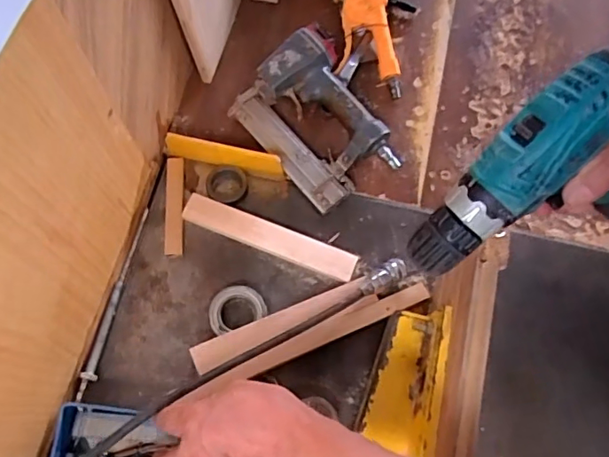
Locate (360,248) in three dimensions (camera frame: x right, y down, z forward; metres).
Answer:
(0.062, 0.023, 0.591)

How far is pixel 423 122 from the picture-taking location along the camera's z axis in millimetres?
654

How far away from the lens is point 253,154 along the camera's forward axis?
0.58 metres

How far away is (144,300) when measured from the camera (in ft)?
1.83

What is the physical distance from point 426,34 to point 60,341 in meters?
0.58

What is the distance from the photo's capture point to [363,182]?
620mm

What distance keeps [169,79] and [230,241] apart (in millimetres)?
205

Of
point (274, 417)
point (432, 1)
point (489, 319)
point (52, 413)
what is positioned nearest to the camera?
point (274, 417)

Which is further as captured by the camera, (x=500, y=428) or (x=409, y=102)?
(x=409, y=102)

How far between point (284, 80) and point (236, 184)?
0.14 meters

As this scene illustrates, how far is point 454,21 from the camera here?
71.5 cm

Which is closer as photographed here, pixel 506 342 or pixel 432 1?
pixel 506 342

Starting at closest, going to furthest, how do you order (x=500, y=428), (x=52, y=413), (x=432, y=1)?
(x=52, y=413)
(x=500, y=428)
(x=432, y=1)

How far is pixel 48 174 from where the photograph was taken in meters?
0.39

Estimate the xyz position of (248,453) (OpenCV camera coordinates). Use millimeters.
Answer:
(-42, 168, 387)

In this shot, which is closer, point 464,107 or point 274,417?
point 274,417

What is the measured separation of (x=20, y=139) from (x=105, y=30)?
153 mm

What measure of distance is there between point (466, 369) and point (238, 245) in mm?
279

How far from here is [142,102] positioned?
1.813 feet

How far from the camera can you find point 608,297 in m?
0.58

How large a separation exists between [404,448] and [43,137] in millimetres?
395

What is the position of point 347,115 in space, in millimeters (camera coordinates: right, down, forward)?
(50, -131, 615)

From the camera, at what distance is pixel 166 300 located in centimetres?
56.1
